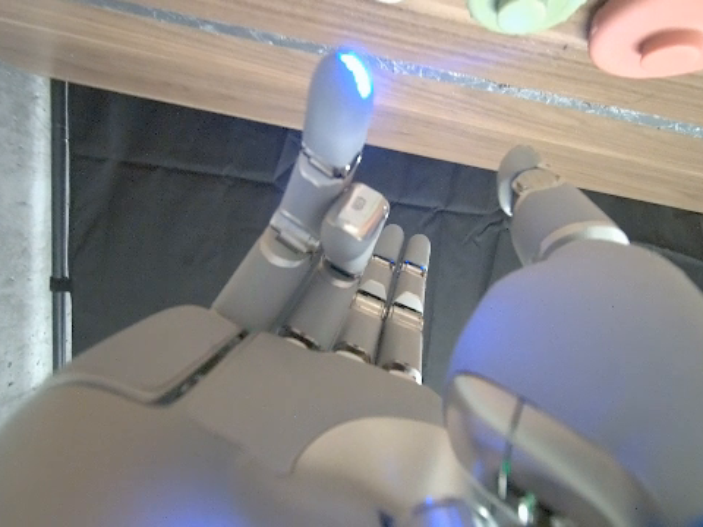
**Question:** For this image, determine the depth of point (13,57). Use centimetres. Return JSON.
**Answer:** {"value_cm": 46.5}

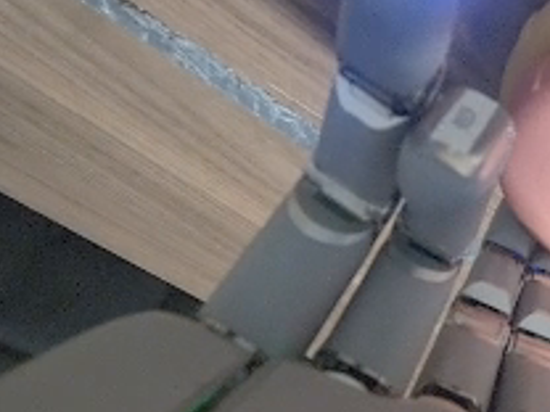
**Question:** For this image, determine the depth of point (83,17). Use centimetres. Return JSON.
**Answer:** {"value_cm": 25.8}

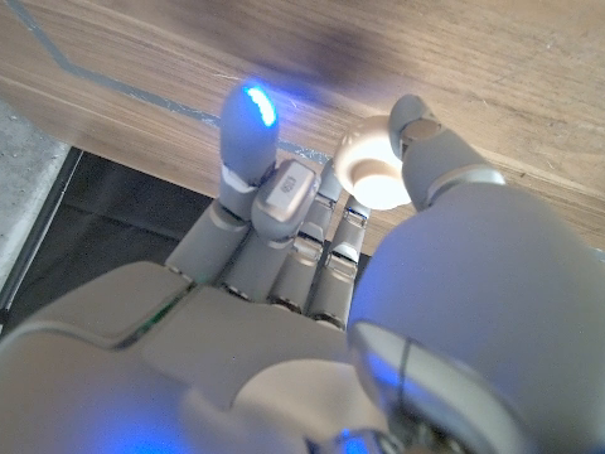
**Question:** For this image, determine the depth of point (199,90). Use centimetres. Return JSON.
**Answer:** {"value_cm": 25.3}

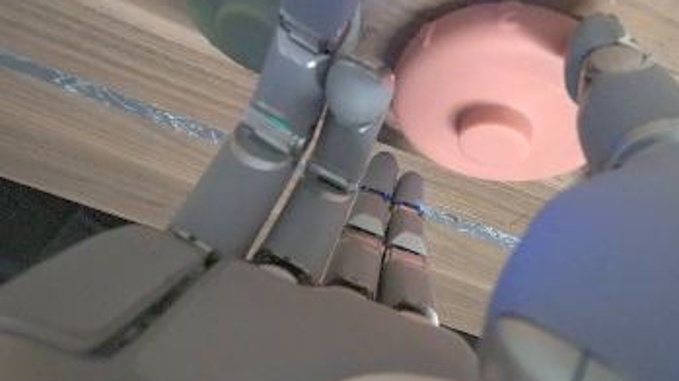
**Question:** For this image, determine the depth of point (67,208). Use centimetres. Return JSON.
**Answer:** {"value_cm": 50.5}

